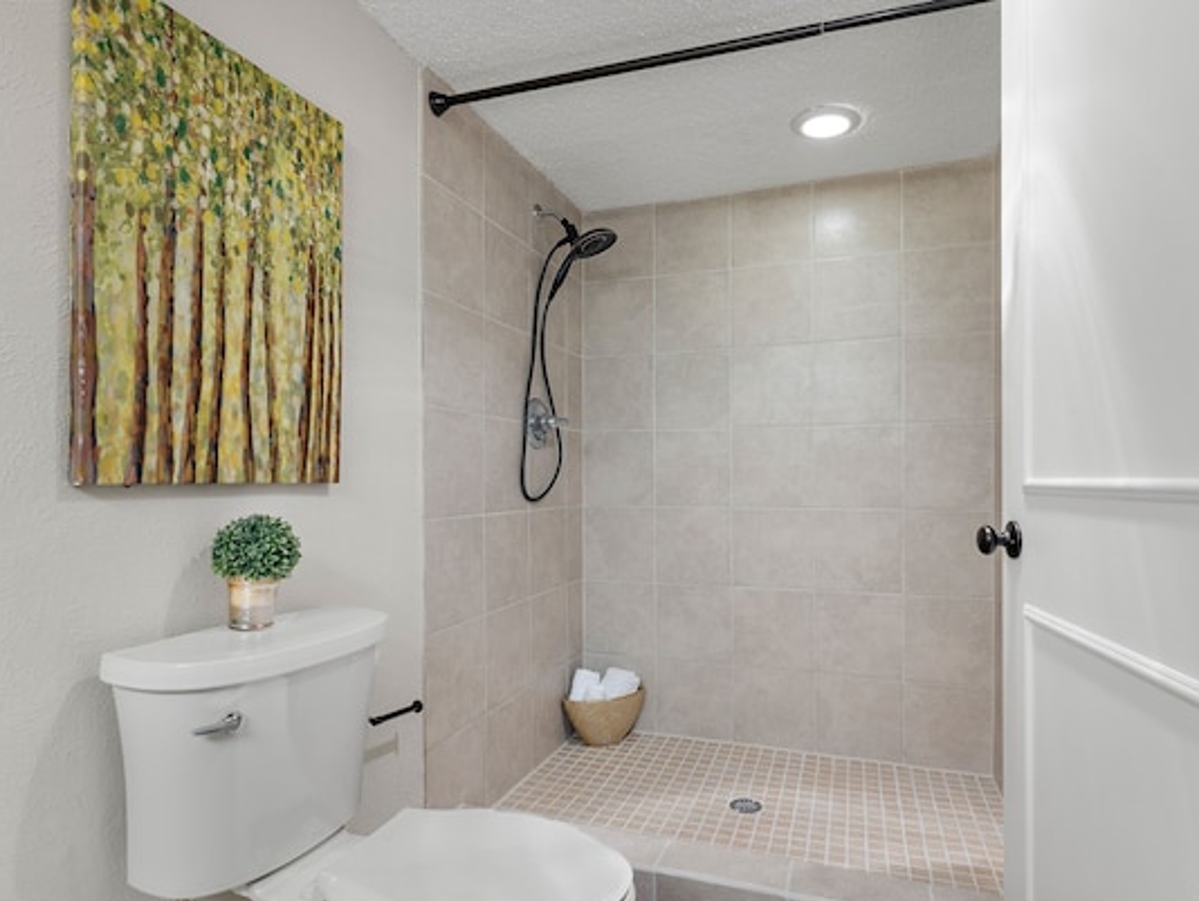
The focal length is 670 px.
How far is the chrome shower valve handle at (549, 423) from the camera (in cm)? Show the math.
Opposite edges: (539, 397), (539, 450)
Real size ≈ 17.5 cm
Size in the image = 450 − 397 = 53 px
Depth = focal length × real size / size in the image = 670 × 17.5 / 53 = 221.2 cm
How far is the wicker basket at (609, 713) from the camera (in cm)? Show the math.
Opposite edges: (562, 710), (645, 697)
Real size ≈ 30.0 cm
Size in the image = √((645 − 562)² + (710 − 697)²) = 84 px
Depth = focal length × real size / size in the image = 670 × 30.0 / 84 = 239.3 cm
